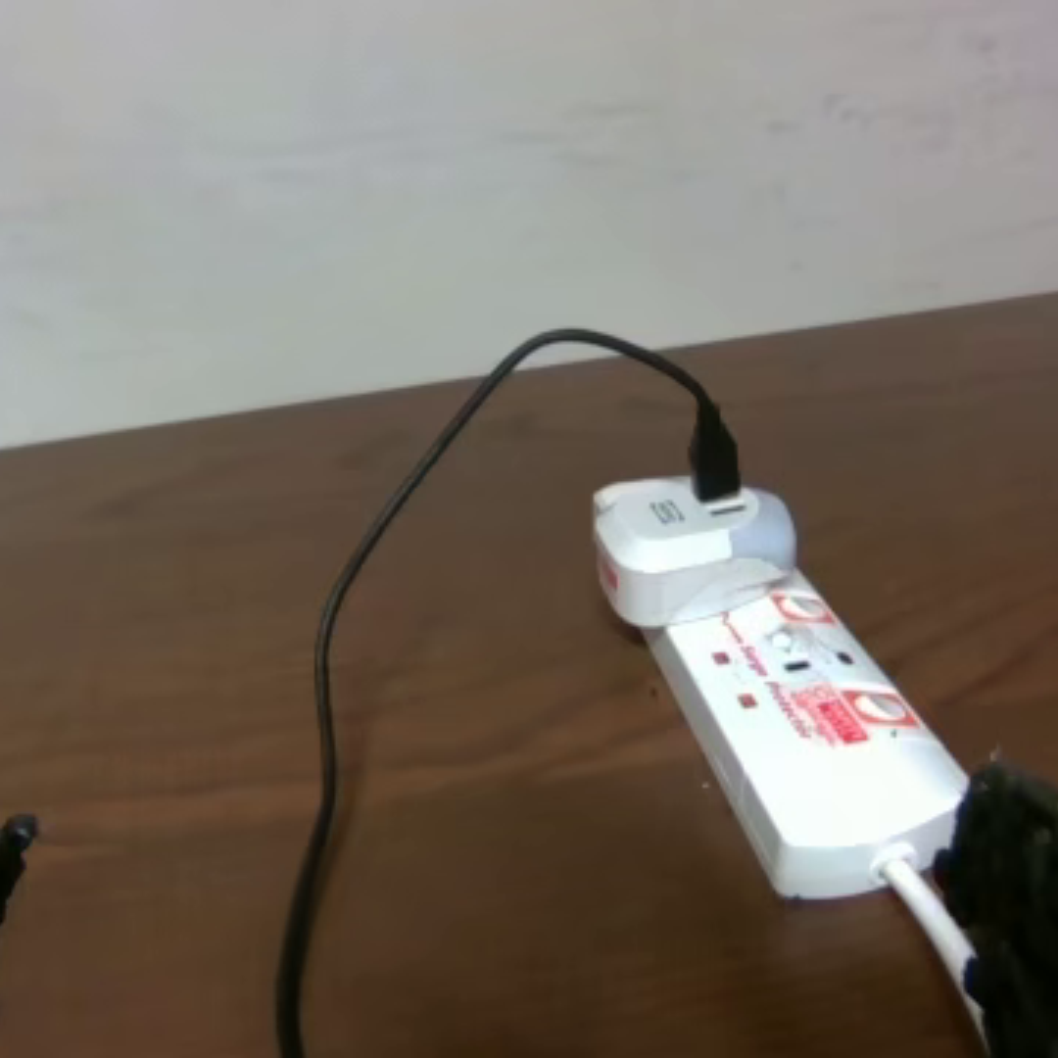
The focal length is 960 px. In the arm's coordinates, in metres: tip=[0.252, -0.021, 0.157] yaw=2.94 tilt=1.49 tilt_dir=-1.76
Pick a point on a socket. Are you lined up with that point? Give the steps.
Socket: at (794, 724)
Spot straight below the gripper: below the image
Error right in the image ≈ 0.092 m
Error up in the image ≈ 0.165 m
Image right, in the arm's axes = (cos(yaw), sin(yaw)) = (cos(2.94), sin(2.94)) = (-0.980, 0.200)
Image up, in the arm's axes = (-sin(yaw), cos(yaw)) = (-0.200, -0.980)
Move = error right × image right + error up × image up = 0.092 × (-0.980, 0.200) + 0.165 × (-0.200, -0.980) = (-0.123, -0.143) m
Target = tip + move = (0.252, -0.021) + (-0.123, -0.143) = (0.129, -0.164) m
Length of the move = √((-0.123)² + (-0.143)²) = 0.189 m
Lined up (within 0.02 m)? 0.189 ≥ 0.02, so no
